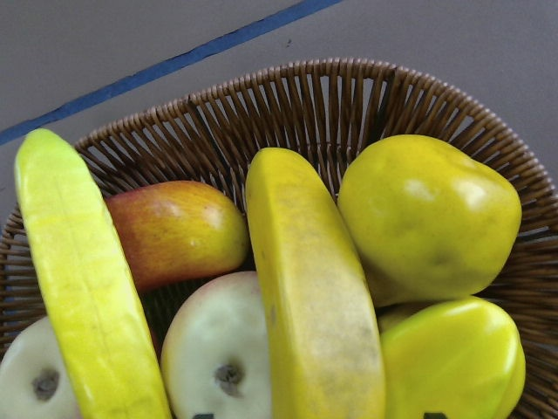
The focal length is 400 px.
Depth of the spot at (384, 391) from the viewer (millimetres)?
Somewhere near 141 mm.
Measure the straight-line distance from the wicker basket near (331, 86) to the spot at (384, 391). Report lengths in millimetres.
That's roughly 143 mm.
camera-to-wicker basket near (331, 86) minus camera-to-spot at (244, 374) (millimetres)?
Something like 40 mm.
I want the one farther from the camera, the spot at (265, 391) or the spot at (5, 330).
The spot at (5, 330).
What's the depth of the spot at (146, 219) in this frame (millimetres)?
It's roughly 198 mm from the lens.
